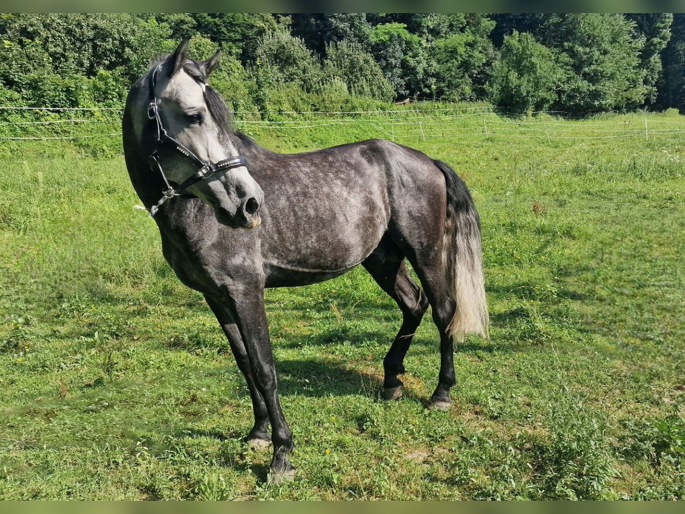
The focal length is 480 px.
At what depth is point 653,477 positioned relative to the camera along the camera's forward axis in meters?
3.04

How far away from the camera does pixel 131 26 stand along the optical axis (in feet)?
73.1

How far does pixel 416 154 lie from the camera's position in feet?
14.4

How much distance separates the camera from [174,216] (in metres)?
3.13

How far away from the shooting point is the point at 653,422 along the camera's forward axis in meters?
3.53

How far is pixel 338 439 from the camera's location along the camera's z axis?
372 cm

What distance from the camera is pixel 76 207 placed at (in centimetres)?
1068

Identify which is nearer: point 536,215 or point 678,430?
point 678,430

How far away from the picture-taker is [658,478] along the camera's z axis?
119 inches

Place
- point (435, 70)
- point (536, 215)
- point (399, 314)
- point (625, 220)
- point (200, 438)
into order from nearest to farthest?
1. point (625, 220)
2. point (200, 438)
3. point (399, 314)
4. point (536, 215)
5. point (435, 70)

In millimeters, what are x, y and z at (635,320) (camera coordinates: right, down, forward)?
(1142, 248, 1866)

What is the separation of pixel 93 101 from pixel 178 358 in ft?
48.9

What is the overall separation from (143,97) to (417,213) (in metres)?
2.34

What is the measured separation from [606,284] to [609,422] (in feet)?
7.35

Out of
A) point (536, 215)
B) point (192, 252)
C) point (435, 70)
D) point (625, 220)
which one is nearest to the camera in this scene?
point (625, 220)

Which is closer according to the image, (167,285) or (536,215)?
(167,285)

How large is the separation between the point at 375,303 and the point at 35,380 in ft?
13.6

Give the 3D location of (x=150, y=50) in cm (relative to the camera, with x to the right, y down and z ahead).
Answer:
(-883, -952, 2205)

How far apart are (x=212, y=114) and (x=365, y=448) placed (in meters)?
2.59

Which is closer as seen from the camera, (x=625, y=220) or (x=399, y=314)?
(x=625, y=220)

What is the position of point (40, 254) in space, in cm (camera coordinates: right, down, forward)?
(-537, -4, 851)

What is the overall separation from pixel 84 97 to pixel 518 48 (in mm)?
17946

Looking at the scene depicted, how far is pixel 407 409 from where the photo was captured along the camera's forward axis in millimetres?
4227
